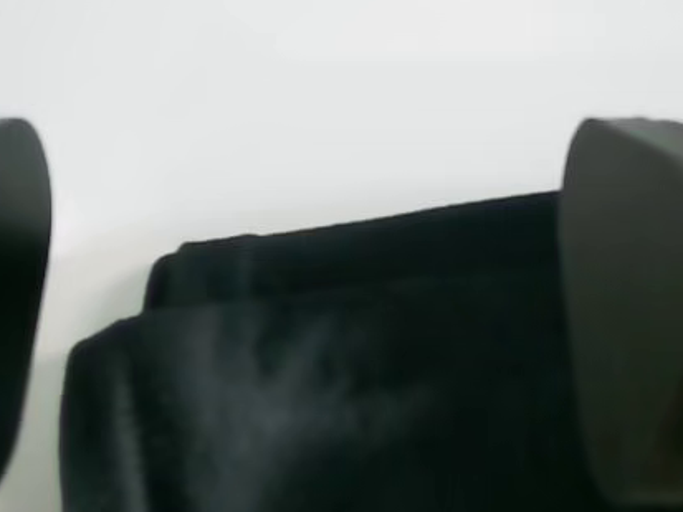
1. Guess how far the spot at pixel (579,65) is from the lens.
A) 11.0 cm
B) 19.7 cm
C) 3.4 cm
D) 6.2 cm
B) 19.7 cm
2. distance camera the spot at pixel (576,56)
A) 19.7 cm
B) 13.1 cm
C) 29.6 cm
A) 19.7 cm
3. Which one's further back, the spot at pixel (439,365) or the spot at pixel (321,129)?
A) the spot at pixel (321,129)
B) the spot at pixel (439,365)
A) the spot at pixel (321,129)
